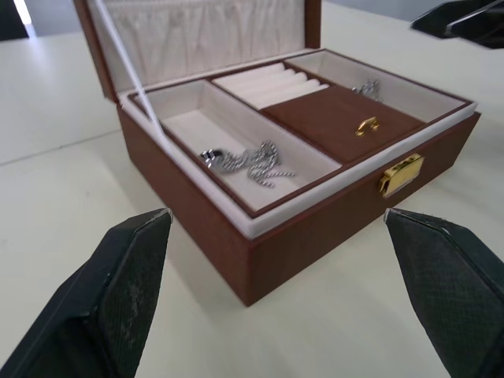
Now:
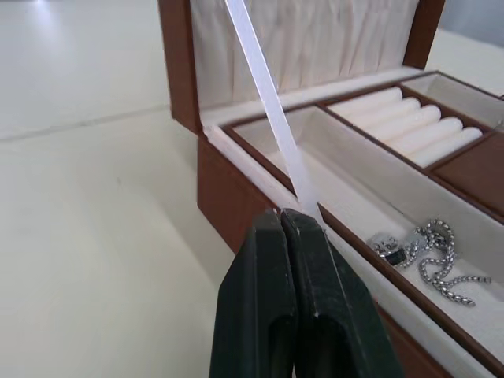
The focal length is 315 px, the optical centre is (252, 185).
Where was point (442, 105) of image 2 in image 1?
[308, 72]
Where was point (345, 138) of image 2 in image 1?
[219, 98]
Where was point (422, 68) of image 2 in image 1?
[316, 48]
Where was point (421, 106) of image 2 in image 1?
[294, 74]
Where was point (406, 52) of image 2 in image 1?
[305, 38]
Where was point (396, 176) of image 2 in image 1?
[245, 118]
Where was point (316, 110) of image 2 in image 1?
[203, 82]
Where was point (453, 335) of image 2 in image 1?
[211, 178]
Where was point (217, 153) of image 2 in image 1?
[125, 113]
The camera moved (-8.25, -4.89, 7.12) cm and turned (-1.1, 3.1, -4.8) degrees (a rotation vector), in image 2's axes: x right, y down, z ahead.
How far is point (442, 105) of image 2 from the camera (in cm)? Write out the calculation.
Same point in image 1: (308, 72)
Lens distortion: small
Corrected for the turn = (308, 72) rotated by (1.1, -3.1, 4.8) degrees = (300, 71)
Shift in x = 300 − 442 = -142 px
Pixels from centre = 300 − 252 = 48 px
Depth = (focal length × move right − pixels from centre × move ahead) ÷ shift = (315 × (-8.25) − 48 × 7.12) ÷ (-142) = (-2598.75 − 341.76) ÷ (-142) = -2940.51 ÷ (-142) = 20.7 cm
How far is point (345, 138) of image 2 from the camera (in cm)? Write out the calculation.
Same point in image 1: (219, 98)
Lens distortion: small
Corrected for the turn = (219, 98) rotated by (1.1, -3.1, 4.8) degrees = (209, 88)
Shift in x = 209 − 345 = -136 px
Pixels from centre = 209 − 252 = -43 px
Depth = (focal length × move right − pixels from centre × move ahead) ÷ shift = (315 × (-8.25) − (-43) × 7.12) ÷ (-136) = (-2598.75 − (-306.16)) ÷ (-136) = -2292.59 ÷ (-136) = 16.9 cm
